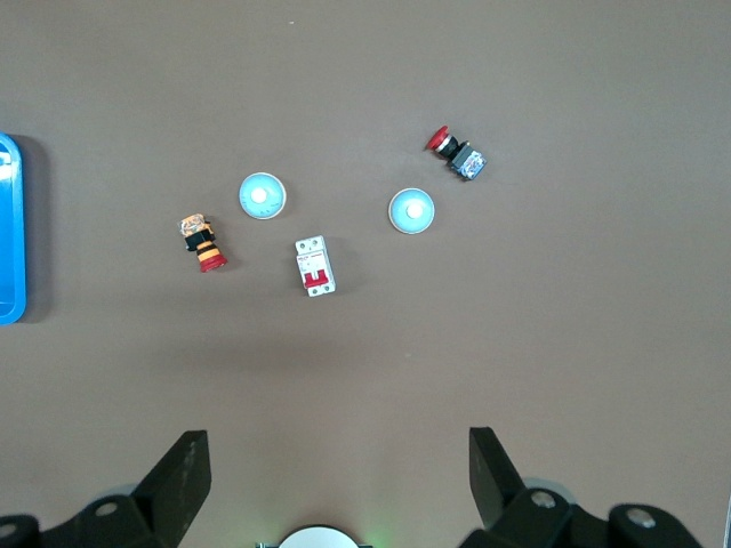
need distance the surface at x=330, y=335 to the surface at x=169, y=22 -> 48.2 centimetres
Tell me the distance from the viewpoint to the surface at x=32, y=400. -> 65.9 centimetres
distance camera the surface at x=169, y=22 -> 58.6 centimetres
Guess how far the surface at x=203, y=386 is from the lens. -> 66.3 centimetres
